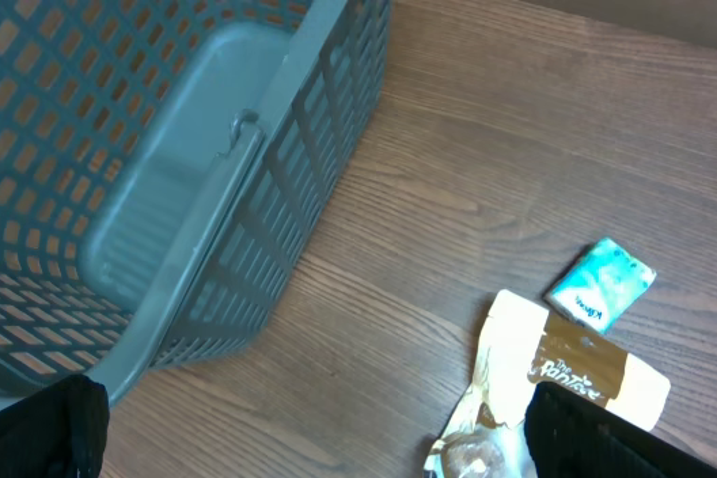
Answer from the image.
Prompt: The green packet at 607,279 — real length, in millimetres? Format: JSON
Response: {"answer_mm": 76}

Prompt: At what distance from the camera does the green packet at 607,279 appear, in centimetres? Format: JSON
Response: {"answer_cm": 37.8}

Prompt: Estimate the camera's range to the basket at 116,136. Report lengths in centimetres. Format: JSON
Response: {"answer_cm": 46.9}

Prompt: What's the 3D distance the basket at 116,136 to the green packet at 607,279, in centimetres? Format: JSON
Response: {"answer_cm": 49.5}

